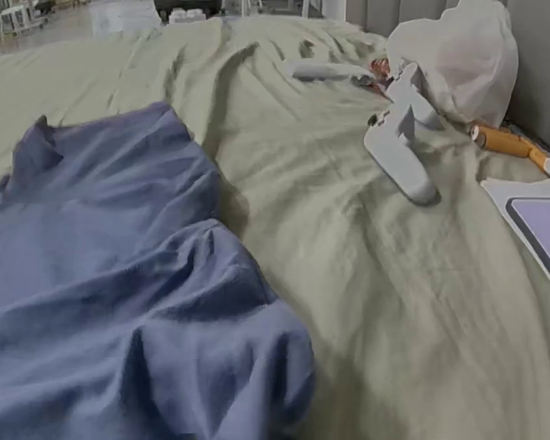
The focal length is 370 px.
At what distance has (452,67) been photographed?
42.7 cm

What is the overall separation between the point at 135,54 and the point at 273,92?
0.344 meters

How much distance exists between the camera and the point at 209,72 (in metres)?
0.533

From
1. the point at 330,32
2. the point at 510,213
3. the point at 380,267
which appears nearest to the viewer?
the point at 380,267

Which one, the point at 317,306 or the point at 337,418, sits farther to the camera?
the point at 317,306

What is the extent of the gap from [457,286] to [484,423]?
3.97 inches

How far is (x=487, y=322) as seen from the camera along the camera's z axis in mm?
216

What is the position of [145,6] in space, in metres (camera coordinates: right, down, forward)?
(-1.802, -3.278, 4.763)

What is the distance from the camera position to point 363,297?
0.221m

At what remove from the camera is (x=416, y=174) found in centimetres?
31.6

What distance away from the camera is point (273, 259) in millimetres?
243

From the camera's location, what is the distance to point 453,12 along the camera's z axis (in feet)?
1.421

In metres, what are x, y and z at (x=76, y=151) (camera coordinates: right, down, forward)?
(-0.193, -0.073, 0.327)

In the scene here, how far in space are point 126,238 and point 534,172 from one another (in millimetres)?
472

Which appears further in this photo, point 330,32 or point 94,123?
point 330,32

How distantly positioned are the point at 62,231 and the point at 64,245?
0.060ft

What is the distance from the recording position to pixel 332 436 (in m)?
0.154

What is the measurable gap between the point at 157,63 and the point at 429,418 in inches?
24.58

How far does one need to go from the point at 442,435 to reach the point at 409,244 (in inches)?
5.65

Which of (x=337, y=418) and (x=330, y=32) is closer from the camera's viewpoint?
(x=337, y=418)

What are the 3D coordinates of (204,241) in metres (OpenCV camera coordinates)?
(-0.036, 0.011, 0.188)

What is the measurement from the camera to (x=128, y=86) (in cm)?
49.6

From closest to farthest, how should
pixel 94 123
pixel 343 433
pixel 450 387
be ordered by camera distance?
1. pixel 343 433
2. pixel 450 387
3. pixel 94 123
